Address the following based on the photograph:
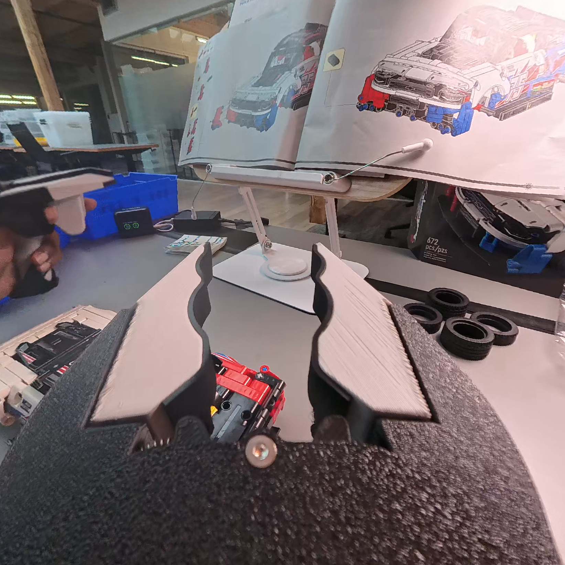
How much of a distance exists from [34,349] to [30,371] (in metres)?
0.03

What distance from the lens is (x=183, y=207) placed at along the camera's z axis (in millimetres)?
3496

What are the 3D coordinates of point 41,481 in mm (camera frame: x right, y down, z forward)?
(-44, 36, 49)

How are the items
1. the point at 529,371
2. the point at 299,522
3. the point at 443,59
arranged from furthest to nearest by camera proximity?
the point at 529,371 → the point at 443,59 → the point at 299,522

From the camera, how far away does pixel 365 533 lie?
45mm

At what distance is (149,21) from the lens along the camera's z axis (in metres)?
4.16

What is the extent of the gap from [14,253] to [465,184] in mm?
451

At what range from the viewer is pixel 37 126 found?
4.00 meters

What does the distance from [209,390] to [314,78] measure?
33.9 cm

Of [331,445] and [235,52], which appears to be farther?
[235,52]

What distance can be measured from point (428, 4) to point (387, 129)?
10.6 centimetres

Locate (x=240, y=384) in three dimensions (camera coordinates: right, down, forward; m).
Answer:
(-0.032, 0.074, 0.205)

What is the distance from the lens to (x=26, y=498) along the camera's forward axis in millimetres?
47

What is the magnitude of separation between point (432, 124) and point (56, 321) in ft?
1.34

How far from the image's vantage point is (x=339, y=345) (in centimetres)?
8.1

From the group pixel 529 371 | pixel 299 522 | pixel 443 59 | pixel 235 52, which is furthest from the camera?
pixel 235 52

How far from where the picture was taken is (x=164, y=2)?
153.24 inches

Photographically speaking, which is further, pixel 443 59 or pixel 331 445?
pixel 443 59

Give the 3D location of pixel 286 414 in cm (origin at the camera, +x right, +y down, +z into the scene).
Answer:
(0.2, 10.9, 23.6)

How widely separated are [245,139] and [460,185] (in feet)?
0.82

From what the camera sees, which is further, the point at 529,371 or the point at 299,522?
the point at 529,371

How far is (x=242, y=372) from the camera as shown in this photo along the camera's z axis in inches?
8.49

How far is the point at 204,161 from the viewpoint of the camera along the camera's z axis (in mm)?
389
